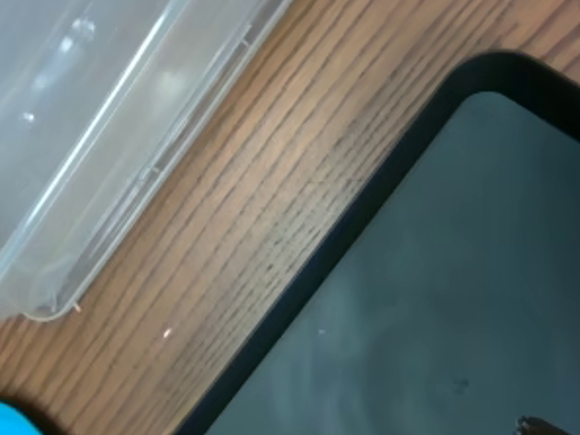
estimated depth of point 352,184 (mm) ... 332
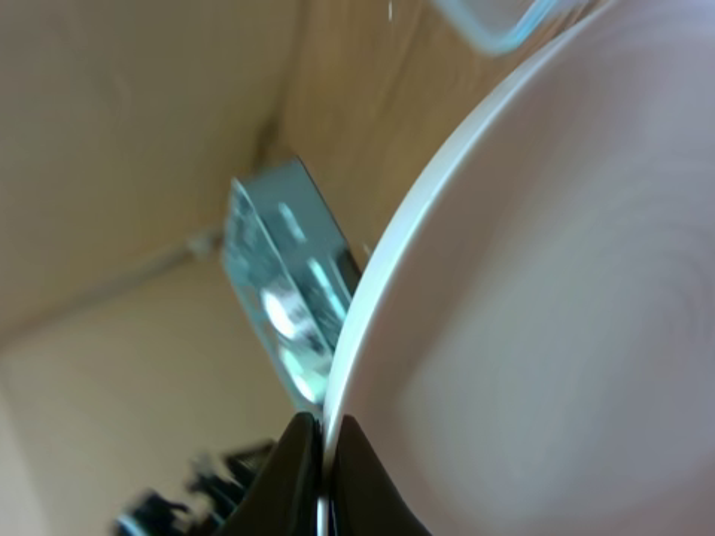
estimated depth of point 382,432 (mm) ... 106
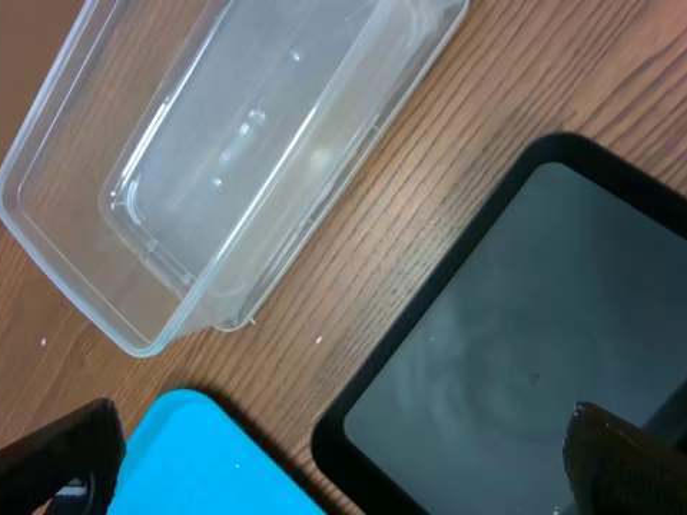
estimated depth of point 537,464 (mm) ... 303
